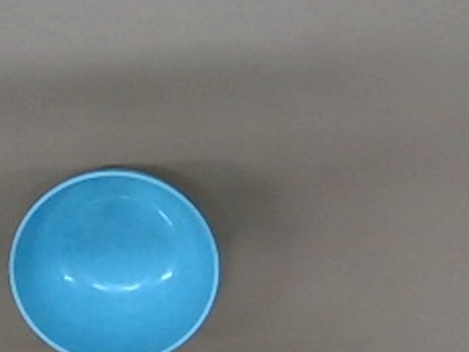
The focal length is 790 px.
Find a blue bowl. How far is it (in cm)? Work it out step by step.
Location: (114, 264)
Endpoints: (43, 339), (185, 197)
Span in pixels = sqrt((185 - 43)^2 + (339 - 197)^2) = 201 px
Actual span ≈ 13.5 cm
Distance = focal length * actual span / span in pixels = 790 * 13.5 / 201 = 53.1 cm
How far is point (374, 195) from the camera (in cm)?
54.6
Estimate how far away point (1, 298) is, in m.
0.562
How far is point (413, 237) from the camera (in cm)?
55.5
